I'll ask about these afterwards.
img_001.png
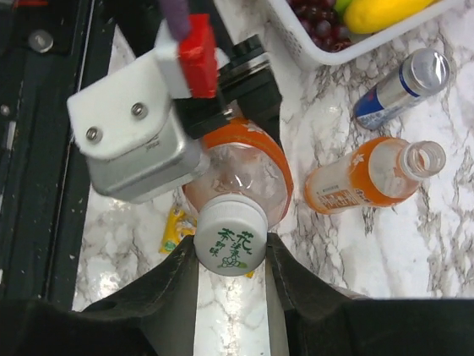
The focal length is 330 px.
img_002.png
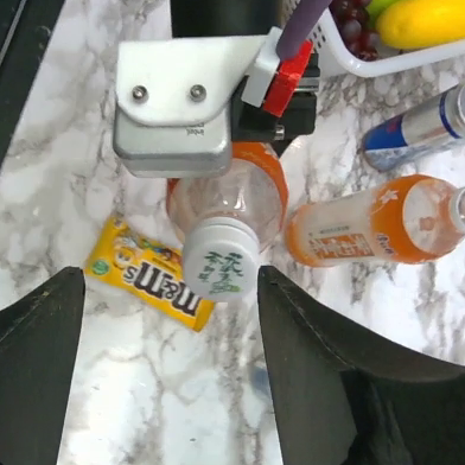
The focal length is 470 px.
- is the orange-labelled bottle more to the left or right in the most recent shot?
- Right
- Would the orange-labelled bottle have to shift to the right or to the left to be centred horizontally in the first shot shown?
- Left
